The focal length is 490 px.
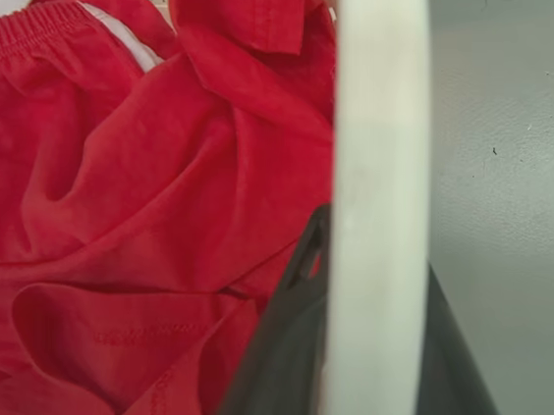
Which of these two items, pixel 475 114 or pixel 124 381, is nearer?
pixel 124 381

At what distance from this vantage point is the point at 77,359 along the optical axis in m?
0.174

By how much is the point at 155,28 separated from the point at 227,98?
0.180ft

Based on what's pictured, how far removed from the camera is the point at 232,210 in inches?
6.92

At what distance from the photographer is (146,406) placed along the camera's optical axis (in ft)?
0.549

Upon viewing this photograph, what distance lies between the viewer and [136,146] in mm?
171

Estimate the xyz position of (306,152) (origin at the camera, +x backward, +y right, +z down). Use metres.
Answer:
(-0.171, 0.011, -0.019)

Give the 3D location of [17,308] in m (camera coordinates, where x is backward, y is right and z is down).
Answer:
(-0.175, -0.083, 0.033)

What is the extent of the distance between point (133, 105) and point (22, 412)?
0.115 metres

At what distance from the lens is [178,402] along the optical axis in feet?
0.538

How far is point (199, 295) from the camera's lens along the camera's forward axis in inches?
6.79

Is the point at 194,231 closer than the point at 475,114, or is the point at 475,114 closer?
the point at 194,231

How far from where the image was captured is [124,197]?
16.8 cm

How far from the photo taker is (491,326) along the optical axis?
18.9cm

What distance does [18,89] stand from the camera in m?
0.186

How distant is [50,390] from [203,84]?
0.119 m

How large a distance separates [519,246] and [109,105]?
6.56 inches

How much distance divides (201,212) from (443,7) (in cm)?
13.7

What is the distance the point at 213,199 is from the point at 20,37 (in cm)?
8.8

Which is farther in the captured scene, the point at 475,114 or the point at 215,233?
the point at 475,114

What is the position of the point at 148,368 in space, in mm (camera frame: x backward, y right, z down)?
(-171, -41, 53)
